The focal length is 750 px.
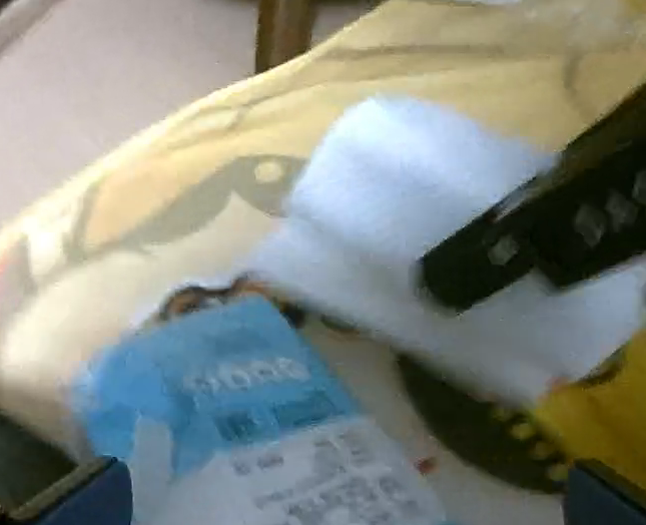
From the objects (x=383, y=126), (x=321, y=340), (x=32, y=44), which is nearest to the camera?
(x=383, y=126)

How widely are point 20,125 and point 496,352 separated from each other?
0.241 metres

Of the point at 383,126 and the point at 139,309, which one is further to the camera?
the point at 139,309

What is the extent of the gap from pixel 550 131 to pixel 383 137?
11.3 centimetres

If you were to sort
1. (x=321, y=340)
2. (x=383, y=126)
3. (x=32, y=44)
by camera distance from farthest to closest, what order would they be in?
(x=32, y=44) → (x=321, y=340) → (x=383, y=126)

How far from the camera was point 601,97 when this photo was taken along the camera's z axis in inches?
11.56

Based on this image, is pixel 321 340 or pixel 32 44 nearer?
pixel 321 340

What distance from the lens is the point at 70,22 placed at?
0.372m

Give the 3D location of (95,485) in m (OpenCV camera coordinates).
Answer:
(-0.039, 0.038, 0.119)

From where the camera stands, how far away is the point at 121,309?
25.7cm

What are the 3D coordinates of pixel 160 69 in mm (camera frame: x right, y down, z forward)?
(-76, -91, 339)

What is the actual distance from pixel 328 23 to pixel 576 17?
0.118 metres

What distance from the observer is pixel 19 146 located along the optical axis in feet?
1.048

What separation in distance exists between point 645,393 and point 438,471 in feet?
0.231

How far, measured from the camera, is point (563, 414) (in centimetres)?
21.6

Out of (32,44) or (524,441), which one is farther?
(32,44)

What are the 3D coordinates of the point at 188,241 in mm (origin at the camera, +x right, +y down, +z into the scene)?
(-49, -8, 272)

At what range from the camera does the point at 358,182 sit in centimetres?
20.3

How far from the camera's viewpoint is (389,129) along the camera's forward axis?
0.660 ft

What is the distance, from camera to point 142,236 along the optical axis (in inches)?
10.84

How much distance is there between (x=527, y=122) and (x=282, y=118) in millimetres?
98

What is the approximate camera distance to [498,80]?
0.302 meters

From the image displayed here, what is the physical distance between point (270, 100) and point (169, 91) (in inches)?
2.29
